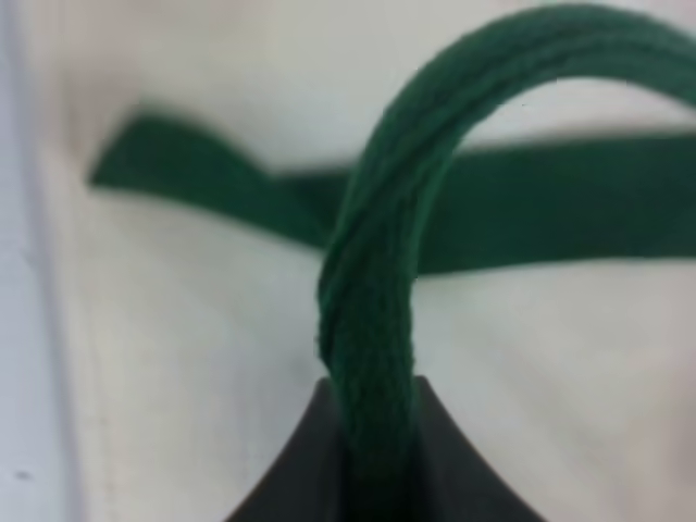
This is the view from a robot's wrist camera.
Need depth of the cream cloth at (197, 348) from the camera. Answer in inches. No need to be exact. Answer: Approx. 10 in
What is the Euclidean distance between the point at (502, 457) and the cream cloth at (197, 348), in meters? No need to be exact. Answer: Approx. 0.13 m
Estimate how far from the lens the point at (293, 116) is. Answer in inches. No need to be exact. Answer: Approx. 9 in
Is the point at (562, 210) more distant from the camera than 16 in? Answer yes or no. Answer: No
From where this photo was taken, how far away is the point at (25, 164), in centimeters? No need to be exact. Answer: Approx. 23 cm
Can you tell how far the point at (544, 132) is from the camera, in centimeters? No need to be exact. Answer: Approx. 24 cm
